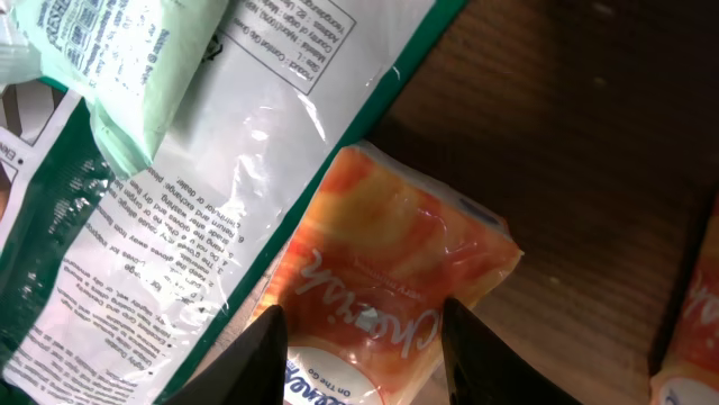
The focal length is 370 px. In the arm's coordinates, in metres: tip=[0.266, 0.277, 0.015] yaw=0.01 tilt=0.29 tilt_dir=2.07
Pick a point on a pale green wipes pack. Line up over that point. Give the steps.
Pale green wipes pack: pixel (120, 46)
Where the gripper would land: (355, 334)
Error right in the image ~ -0.049 m
Error up in the image ~ 0.069 m
Image right, in the arm's axes = (cos(yaw), sin(yaw)) = (cos(0.01), sin(0.01)) = (1.000, 0.010)
Image up, in the arm's axes = (-sin(yaw), cos(yaw)) = (-0.010, 1.000)
Move = error right * image right + error up * image up = -0.049 * (1.000, 0.010) + 0.069 * (-0.010, 1.000) = (-0.050, 0.069) m
Target = tip + move = (0.266, 0.277) + (-0.050, 0.069) = (0.216, 0.346) m
Length of the move = sqrt((-0.050)**2 + 0.069**2) = 0.085 m
Lined up before moving (within 0.02 m)? 0.085 >= 0.02, so no
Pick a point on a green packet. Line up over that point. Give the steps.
Green packet: pixel (138, 254)
Where the gripper would land: (355, 334)
Error right in the image ~ -0.071 m
Error up in the image ~ 0.014 m
Image right, in the arm's axes = (cos(yaw), sin(yaw)) = (cos(0.01), sin(0.01)) = (1.000, 0.010)
Image up, in the arm's axes = (-sin(yaw), cos(yaw)) = (-0.010, 1.000)
Move = error right * image right + error up * image up = -0.071 * (1.000, 0.010) + 0.014 * (-0.010, 1.000) = (-0.071, 0.013) m
Target = tip + move = (0.266, 0.277) + (-0.071, 0.013) = (0.195, 0.290) m
Length of the move = sqrt((-0.071)**2 + 0.013**2) = 0.072 m
Lined up before moving (within 0.02 m)? 0.072 >= 0.02, so no
